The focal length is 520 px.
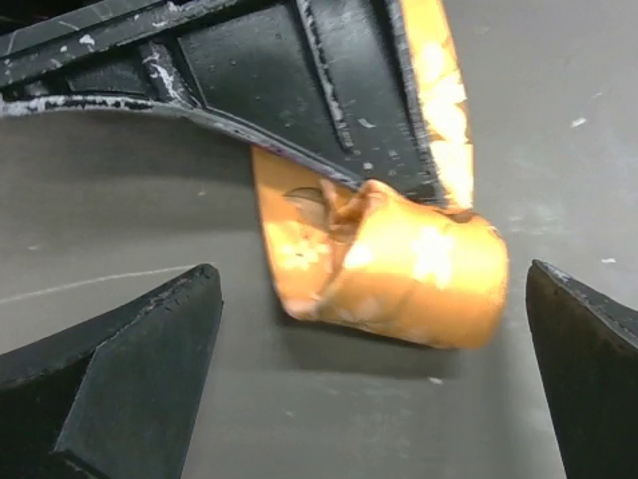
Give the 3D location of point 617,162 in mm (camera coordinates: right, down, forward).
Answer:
(110, -28, 182)

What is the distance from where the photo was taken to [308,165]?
14.8 cm

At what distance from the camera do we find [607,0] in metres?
0.21

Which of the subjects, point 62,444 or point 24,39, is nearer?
point 62,444

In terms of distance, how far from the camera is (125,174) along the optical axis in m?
0.18

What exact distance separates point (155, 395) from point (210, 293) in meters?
0.04

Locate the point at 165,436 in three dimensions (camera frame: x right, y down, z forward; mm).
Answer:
(-32, 42, 117)

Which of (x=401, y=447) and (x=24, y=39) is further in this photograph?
(x=401, y=447)

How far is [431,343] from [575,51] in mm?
140

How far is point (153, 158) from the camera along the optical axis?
0.593 ft

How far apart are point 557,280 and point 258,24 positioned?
0.10 meters

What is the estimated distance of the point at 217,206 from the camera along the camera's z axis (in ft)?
0.57

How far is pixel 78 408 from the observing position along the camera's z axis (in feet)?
0.28

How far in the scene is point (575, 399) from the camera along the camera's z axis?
110 millimetres

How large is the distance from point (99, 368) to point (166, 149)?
0.11m

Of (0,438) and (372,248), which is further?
(372,248)

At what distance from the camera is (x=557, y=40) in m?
0.20
